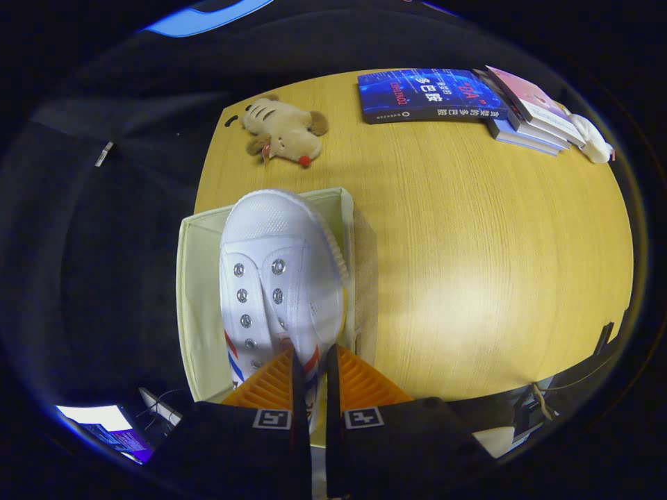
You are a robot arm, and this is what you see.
Checking: how far is the point at 310,105 from my camera right now? [cm] Leave out the unit.
41.4
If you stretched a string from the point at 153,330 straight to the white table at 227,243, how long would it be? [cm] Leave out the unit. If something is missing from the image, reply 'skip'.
skip
Can you see the plush toy? Yes or no?
Yes.
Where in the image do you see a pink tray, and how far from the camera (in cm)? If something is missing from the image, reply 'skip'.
skip
How much distance separates the camera from the point at 448,109? [cm] Leave out the unit.
27.7
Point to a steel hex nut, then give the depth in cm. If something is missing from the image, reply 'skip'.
skip
At which pixel can you see a wooden table, and how far away, in cm? If something is missing from the image, reply 'skip'.
478,264, 28.1 cm
Where in the image do you see the open cream storage box, and how far from the camera (in cm)? If something is missing from the image, reply 'skip'.
193,305, 23.8 cm
